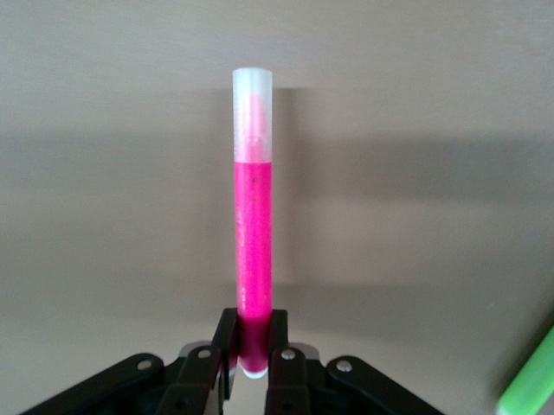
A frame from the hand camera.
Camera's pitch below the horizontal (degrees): 71
